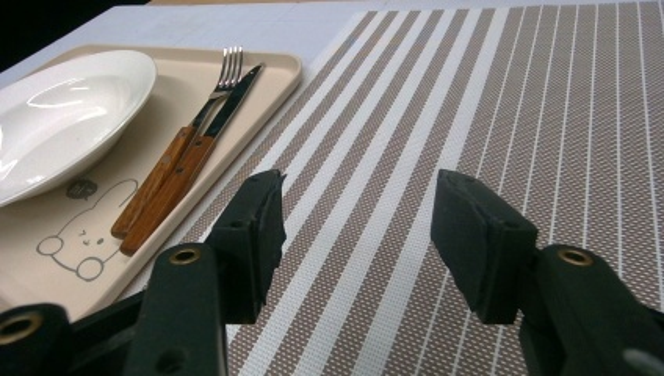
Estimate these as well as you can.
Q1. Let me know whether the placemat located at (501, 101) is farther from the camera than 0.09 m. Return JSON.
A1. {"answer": true}

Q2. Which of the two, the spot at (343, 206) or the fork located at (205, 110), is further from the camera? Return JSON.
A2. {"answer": "fork located at (205, 110)"}

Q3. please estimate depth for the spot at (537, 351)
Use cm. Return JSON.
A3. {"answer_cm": 7}

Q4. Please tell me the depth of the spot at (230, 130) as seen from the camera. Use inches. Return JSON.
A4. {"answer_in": 10}

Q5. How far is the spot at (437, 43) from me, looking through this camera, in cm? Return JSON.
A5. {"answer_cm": 29}

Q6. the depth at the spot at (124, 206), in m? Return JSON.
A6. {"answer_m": 0.23}

